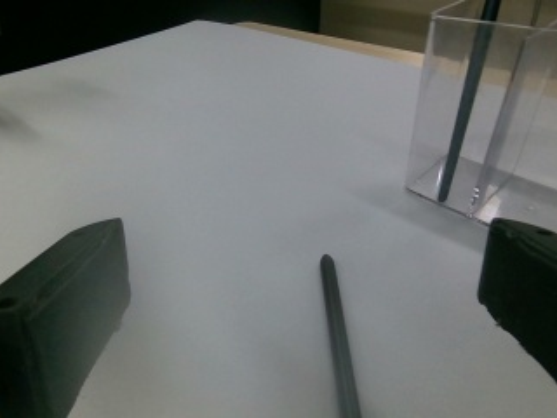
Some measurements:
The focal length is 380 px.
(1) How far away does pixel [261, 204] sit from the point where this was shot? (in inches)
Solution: Roughly 9.3 in.
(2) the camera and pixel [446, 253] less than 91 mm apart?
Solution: No.
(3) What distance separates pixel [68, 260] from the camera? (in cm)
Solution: 6.9 cm from the camera.
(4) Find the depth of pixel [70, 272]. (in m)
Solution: 0.066 m from the camera.
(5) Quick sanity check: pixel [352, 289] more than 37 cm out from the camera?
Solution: No.
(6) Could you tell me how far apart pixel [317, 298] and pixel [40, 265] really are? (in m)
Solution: It comes to 0.131 m.
